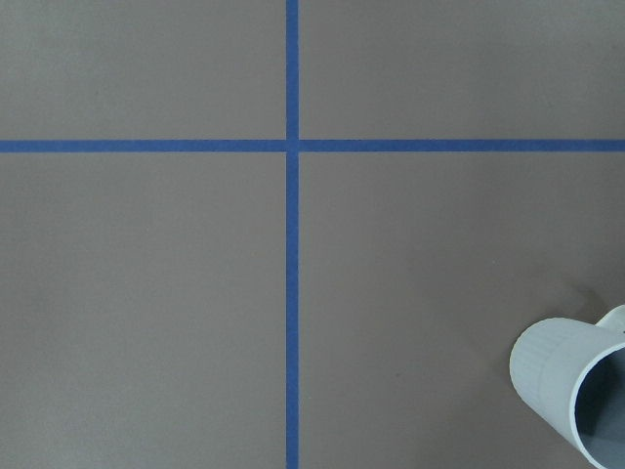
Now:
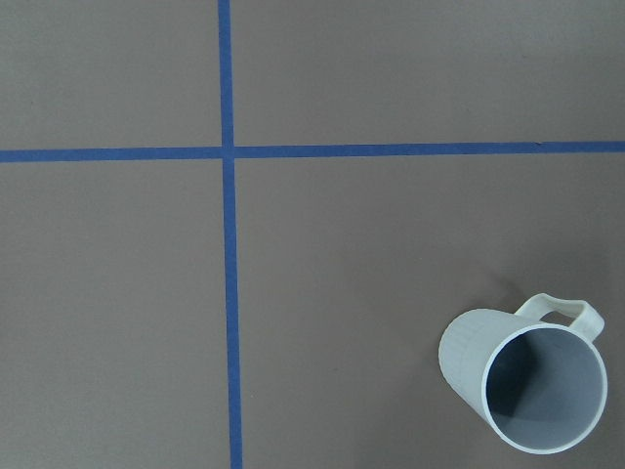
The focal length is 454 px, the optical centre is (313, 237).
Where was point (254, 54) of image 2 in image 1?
[322, 43]
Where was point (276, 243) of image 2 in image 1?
[340, 241]
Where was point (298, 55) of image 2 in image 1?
[368, 44]
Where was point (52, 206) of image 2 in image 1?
[115, 197]
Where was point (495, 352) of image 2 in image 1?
[587, 369]
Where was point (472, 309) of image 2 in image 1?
[548, 317]
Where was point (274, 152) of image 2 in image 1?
[340, 146]
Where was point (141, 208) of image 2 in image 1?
[203, 201]
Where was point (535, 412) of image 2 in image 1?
[619, 433]
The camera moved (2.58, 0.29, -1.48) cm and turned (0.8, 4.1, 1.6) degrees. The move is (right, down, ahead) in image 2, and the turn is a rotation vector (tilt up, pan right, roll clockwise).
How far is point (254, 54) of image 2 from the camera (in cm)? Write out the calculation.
Match in image 1: (322, 43)
Lens distortion: small
Corrected for the turn = (322, 43) rotated by (-0.8, -4.1, -1.6) degrees = (284, 50)
Shift in x = 284 - 254 = 30 px
Pixels from centre = 284 - 313 = -29 px
Depth = (focal length × move right - pixels from centre × move ahead) / shift = (454 × 2.58 - (-29) × (-1.48)) / 30 = (1171.32 - 42.92) / 30 = 1128.4 / 30 = 37.6 cm
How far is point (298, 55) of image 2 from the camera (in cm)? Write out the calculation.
Match in image 1: (368, 44)
Lens distortion: small
Corrected for the turn = (368, 44) rotated by (-0.8, -4.1, -1.6) degrees = (330, 52)
Shift in x = 330 - 298 = 32 px
Pixels from centre = 330 - 313 = 17 px
Depth = (focal length × move right - pixels from centre × move ahead) / shift = (454 × 2.58 - 17 × (-1.48)) / 32 = (1171.32 - (-25.16)) / 32 = 1196.48 / 32 = 37.4 cm
